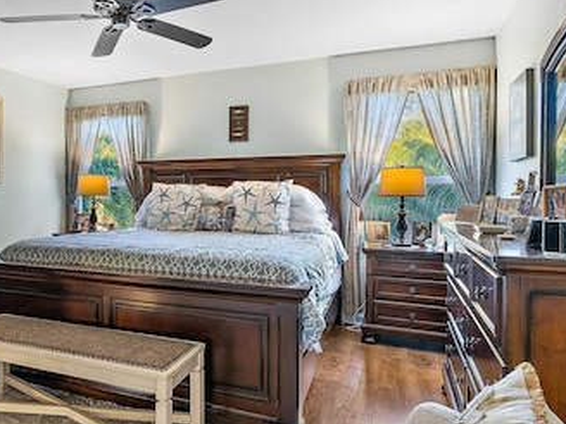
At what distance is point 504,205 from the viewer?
2.82 metres

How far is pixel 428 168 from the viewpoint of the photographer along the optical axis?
14.4 ft

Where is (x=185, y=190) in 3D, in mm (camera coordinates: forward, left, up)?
(3973, 915, 198)

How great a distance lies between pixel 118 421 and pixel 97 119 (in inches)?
149

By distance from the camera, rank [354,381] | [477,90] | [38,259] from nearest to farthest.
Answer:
[38,259]
[354,381]
[477,90]

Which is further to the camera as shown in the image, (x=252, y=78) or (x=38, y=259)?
(x=252, y=78)

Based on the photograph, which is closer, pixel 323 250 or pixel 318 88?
pixel 323 250

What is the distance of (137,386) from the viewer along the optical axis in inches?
71.4

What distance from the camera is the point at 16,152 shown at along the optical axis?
440 cm

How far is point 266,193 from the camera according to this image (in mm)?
3797

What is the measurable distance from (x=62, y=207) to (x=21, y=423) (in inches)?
140

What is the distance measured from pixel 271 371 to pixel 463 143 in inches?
112

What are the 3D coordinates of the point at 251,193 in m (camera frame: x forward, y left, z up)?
(3.82, 0.31, 0.16)

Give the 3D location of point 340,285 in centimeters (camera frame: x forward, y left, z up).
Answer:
(441, -49, -69)

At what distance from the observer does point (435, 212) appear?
446cm

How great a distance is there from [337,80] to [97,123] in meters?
2.79

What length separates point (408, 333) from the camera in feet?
12.5

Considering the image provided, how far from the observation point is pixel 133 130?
194 inches

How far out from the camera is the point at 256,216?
370 cm

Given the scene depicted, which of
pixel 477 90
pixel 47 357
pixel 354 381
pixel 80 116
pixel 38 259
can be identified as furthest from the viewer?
pixel 80 116

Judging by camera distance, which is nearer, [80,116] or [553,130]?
[553,130]

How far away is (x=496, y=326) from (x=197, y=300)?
1258mm

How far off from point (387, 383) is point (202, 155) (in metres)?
2.89
